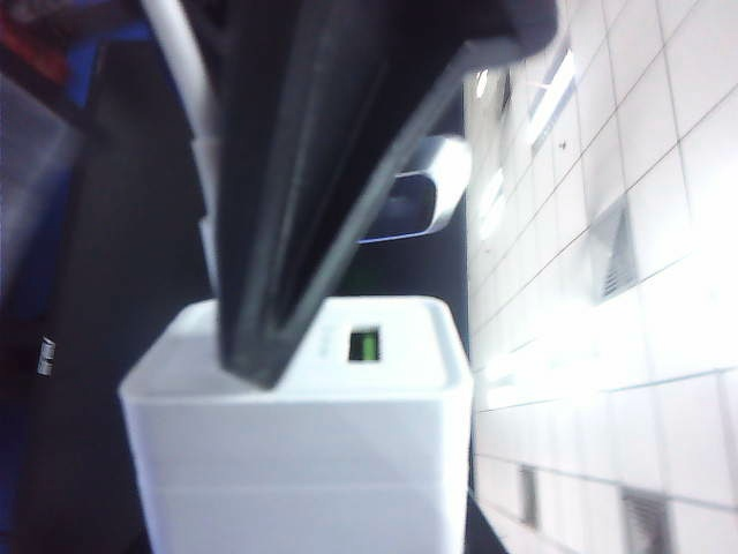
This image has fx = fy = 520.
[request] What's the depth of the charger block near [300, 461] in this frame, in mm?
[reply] 73
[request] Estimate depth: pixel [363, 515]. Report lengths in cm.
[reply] 7.6
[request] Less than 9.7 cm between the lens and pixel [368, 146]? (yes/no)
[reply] Yes
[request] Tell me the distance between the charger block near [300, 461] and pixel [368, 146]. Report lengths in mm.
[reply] 46
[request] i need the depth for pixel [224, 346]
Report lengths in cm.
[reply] 7.3
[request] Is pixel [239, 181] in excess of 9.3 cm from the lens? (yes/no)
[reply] No
